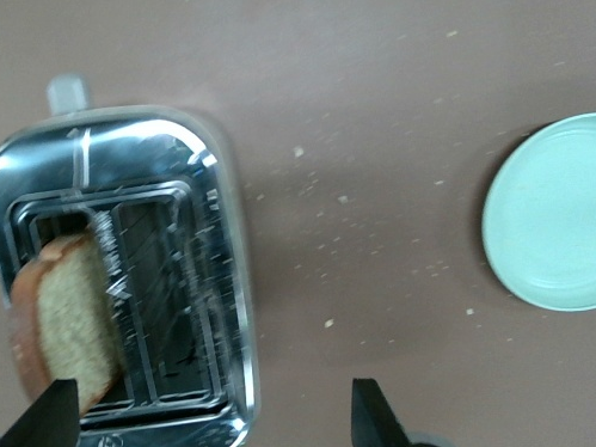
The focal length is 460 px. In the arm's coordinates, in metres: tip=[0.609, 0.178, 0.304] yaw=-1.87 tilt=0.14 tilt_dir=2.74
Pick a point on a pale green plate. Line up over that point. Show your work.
Pale green plate: pixel (554, 208)
Spot straight below the gripper: (232, 265)
Error right in the image ≈ 0.317 m
Error up in the image ≈ -0.011 m (as if seen from straight overhead; perspective puts the point's pixel above the landing spot)
Image right, in the arm's axes = (cos(yaw), sin(yaw)) = (cos(-1.87), sin(-1.87)) = (-0.295, -0.956)
Image up, in the arm's axes = (-sin(yaw), cos(yaw)) = (0.956, -0.295)
Move = error right × image right + error up × image up = 0.317 × (-0.295, -0.956) + (-0.011) × (0.956, -0.295) = (-0.104, -0.300) m
Target = tip + move = (0.609, 0.178) + (-0.104, -0.300) = (0.505, -0.122) m
Length of the move = √((-0.104)² + (-0.300)²) = 0.318 m
Lined up before the move (within 0.02 m)? 0.318 ≥ 0.02, so no
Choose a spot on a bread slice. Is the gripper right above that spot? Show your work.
Bread slice: pixel (63, 326)
Spot straight below the gripper: (232, 265)
Error right in the image ≈ -0.099 m
Error up in the image ≈ -0.027 m
Image right, in the arm's axes = (cos(yaw), sin(yaw)) = (cos(-1.87), sin(-1.87)) = (-0.295, -0.956)
Image up, in the arm's axes = (-sin(yaw), cos(yaw)) = (0.956, -0.295)
Move = error right × image right + error up × image up = -0.099 × (-0.295, -0.956) + (-0.027) × (0.956, -0.295) = (0.003, 0.103) m
Target = tip + move = (0.609, 0.178) + (0.003, 0.103) = (0.612, 0.281) m
Length of the move = √(0.003² + 0.103²) = 0.103 m
Lined up (within 0.02 m)? 0.103 ≥ 0.02, so no
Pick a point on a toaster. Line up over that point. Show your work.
Toaster: pixel (137, 175)
Spot straight below the gripper: (232, 265)
Error right in the image ≈ -0.054 m
Error up in the image ≈ 0.059 m
Image right, in the arm's axes = (cos(yaw), sin(yaw)) = (cos(-1.87), sin(-1.87)) = (-0.295, -0.956)
Image up, in the arm's axes = (-sin(yaw), cos(yaw)) = (0.956, -0.295)
Move = error right × image right + error up × image up = -0.054 × (-0.295, -0.956) + 0.059 × (0.956, -0.295) = (0.072, 0.034) m
Target = tip + move = (0.609, 0.178) + (0.072, 0.034) = (0.681, 0.212) m
Length of the move = √(0.072² + 0.034²) = 0.080 m
Lined up before the move (within 0.02 m)? 0.080 ≥ 0.02, so no
